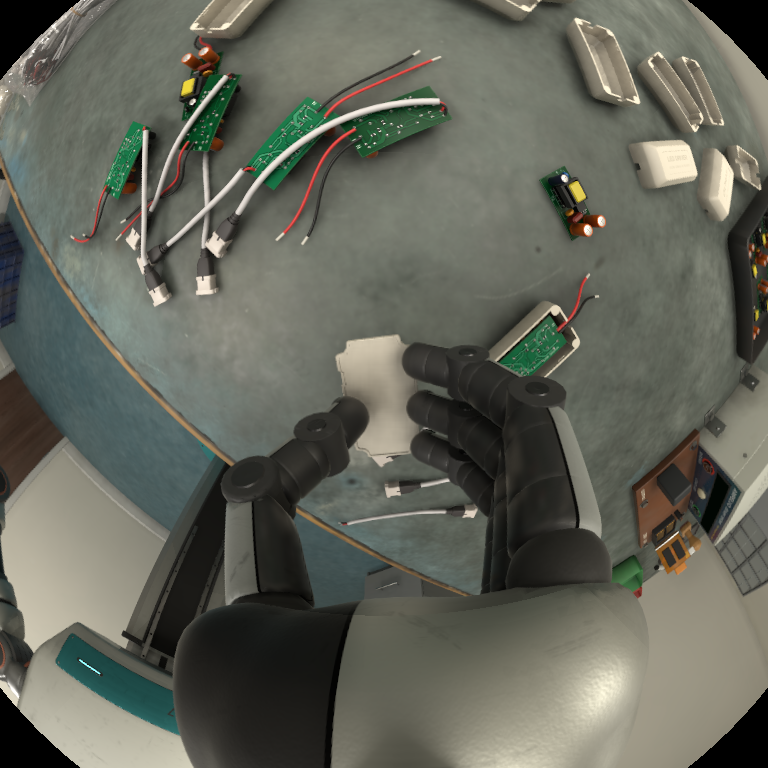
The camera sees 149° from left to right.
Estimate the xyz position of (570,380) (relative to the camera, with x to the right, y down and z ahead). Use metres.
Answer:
(0.140, -0.003, 0.191)

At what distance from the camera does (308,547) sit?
5.190 ft

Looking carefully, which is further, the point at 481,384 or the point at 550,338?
the point at 550,338

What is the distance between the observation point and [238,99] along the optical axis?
10.1cm

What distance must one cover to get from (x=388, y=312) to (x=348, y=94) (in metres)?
0.136

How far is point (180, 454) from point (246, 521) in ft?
5.181

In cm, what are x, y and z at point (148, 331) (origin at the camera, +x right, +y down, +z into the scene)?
(-17.7, -4.0, 17.0)

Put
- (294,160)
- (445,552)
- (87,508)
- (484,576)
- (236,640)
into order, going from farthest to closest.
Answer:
(87,508) > (445,552) > (294,160) > (484,576) > (236,640)

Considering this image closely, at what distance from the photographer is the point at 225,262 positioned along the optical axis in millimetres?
152

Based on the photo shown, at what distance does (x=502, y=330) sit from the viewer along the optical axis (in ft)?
0.572

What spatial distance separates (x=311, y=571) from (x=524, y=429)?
2.207m

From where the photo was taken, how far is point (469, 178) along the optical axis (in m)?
0.132

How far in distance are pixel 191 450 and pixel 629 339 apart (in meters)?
1.596

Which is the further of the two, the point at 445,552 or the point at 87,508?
the point at 87,508

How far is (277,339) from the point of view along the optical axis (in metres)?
0.177

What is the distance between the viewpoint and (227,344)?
17.8cm

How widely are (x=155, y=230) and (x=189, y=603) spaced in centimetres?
72.7

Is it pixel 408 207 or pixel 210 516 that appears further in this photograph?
pixel 210 516

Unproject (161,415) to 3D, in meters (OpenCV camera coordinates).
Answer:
(-1.064, 0.151, 1.127)

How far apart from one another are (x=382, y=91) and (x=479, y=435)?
184mm

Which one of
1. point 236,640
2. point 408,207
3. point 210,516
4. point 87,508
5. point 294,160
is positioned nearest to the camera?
point 236,640

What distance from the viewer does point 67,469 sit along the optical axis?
3.802ft

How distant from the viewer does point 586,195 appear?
117 mm
